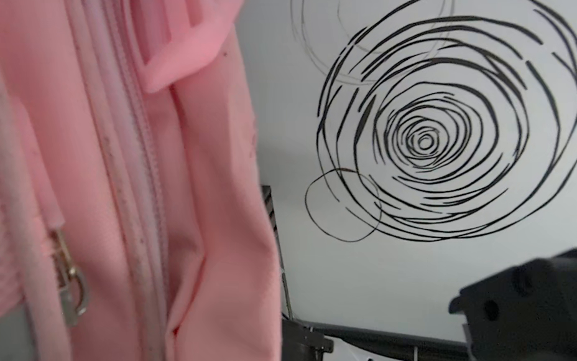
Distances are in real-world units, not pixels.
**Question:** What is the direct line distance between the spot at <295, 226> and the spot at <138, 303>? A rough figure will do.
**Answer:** The distance is about 64 centimetres.

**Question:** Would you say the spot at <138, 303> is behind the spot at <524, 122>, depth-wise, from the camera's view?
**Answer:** no

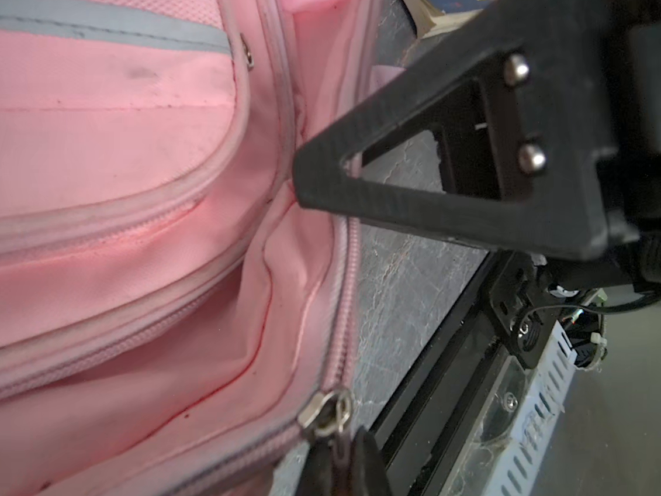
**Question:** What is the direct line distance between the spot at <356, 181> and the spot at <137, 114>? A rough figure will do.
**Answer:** The distance is about 7 centimetres.

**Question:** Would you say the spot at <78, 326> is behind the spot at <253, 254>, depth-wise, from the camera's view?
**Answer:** no

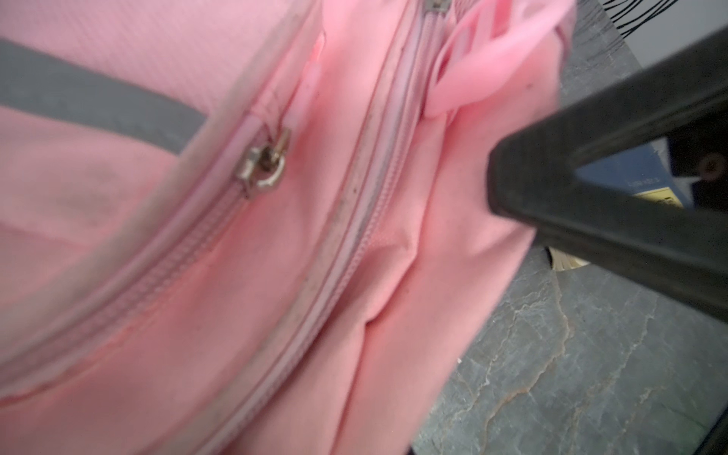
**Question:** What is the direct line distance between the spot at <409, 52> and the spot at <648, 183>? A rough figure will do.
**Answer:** The distance is about 30 centimetres.

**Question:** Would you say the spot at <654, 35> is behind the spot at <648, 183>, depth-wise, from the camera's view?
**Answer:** yes

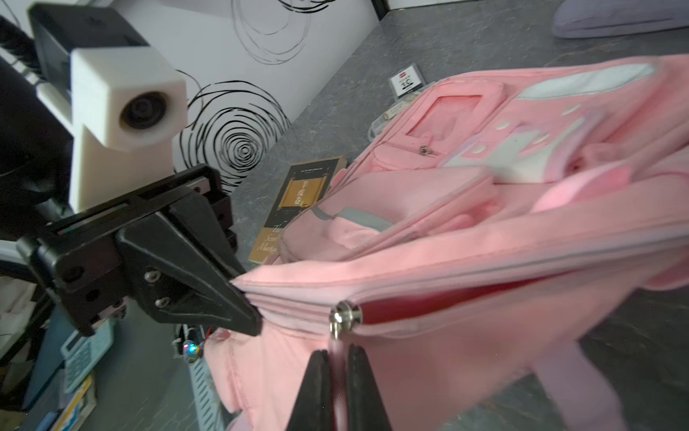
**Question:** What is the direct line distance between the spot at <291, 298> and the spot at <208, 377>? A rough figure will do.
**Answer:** The distance is about 41 centimetres.

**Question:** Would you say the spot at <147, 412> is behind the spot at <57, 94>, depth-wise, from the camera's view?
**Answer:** yes

